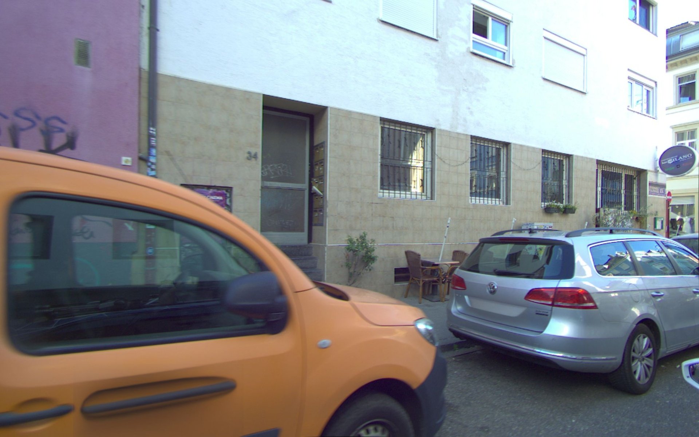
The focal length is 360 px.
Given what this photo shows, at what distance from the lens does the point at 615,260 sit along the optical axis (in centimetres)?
364

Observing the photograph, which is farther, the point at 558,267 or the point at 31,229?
the point at 558,267

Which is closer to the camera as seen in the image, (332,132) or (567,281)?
(567,281)

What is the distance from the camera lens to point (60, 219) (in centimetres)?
128

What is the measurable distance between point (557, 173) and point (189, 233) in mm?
10982

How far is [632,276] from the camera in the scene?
350 centimetres

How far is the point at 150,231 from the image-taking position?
1.46 m

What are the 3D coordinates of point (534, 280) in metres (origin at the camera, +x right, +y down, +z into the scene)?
(1.66, 0.52, 3.26)

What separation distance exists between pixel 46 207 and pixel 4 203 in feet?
0.37

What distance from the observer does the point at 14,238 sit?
4.33 feet

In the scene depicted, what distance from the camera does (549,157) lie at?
10436 mm

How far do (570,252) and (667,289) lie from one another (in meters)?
1.45

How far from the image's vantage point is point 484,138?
8.57m

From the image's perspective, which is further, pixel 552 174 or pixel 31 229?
pixel 552 174

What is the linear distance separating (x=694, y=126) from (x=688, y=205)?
7.16 meters

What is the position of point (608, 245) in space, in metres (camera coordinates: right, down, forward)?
(2.61, 0.24, 3.65)

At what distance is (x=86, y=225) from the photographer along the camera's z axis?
1346 mm

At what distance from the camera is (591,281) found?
3.18m

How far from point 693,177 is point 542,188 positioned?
1992 cm

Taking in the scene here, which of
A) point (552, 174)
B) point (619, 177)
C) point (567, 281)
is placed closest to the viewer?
point (567, 281)

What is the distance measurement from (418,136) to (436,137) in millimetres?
400

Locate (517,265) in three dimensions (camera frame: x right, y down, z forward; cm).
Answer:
(162, 41, 351)

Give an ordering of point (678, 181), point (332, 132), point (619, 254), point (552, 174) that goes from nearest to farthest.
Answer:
point (619, 254)
point (332, 132)
point (552, 174)
point (678, 181)
